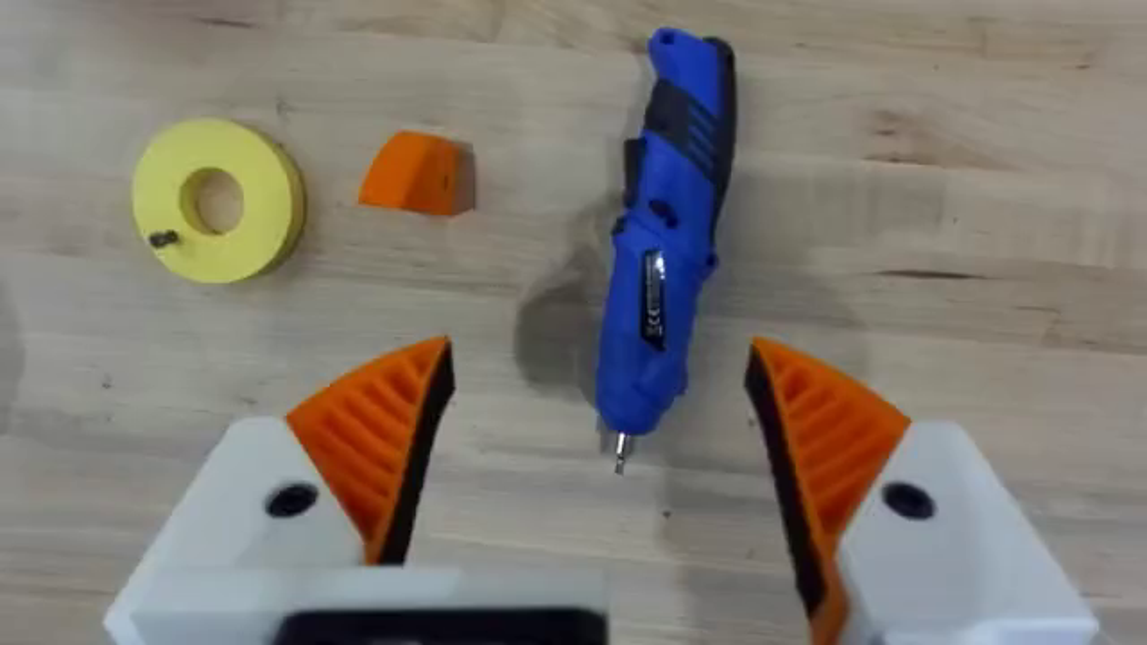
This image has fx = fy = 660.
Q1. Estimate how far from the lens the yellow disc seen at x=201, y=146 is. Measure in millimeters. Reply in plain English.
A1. In camera coordinates, the yellow disc seen at x=201, y=146 has a depth of 353mm.

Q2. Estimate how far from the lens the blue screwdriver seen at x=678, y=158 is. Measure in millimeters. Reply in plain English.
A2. In camera coordinates, the blue screwdriver seen at x=678, y=158 has a depth of 323mm.

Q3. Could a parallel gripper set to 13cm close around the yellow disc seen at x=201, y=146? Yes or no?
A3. Yes.

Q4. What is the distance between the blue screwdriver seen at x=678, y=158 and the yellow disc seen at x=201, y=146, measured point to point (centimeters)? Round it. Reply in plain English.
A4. Taking depth into account, the blue screwdriver seen at x=678, y=158 and the yellow disc seen at x=201, y=146 are 25cm apart.

